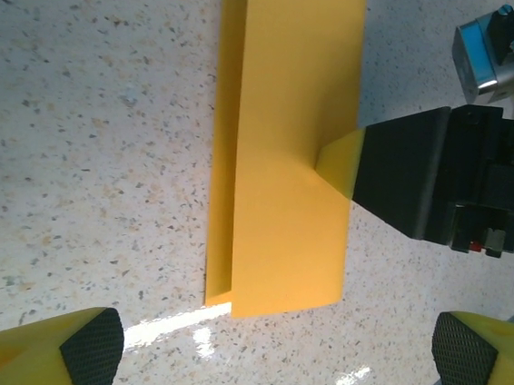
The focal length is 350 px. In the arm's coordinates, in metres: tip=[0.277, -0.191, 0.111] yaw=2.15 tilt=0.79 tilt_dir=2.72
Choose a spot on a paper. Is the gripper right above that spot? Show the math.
Paper: at (287, 93)
Going straight down, the gripper lands at: (142, 254)
Offset right in the picture: about 0.091 m
Offset up in the picture: about 0.088 m
Picture right, in the arm's axes = (cos(yaw), sin(yaw)) = (cos(2.15), sin(2.15)) = (-0.547, 0.837)
Picture up, in the arm's axes = (-sin(yaw), cos(yaw)) = (-0.837, -0.547)
Move = offset right * picture right + offset up * picture up = 0.091 * (-0.547, 0.837) + 0.088 * (-0.837, -0.547) = (-0.123, 0.028) m
New position = tip + move = (0.277, -0.191) + (-0.123, 0.028) = (0.154, -0.163) m
Length of the move = sqrt((-0.123)^2 + 0.028^2) = 0.126 m
Lined up (within 0.02 m)? 0.126 >= 0.02, so no
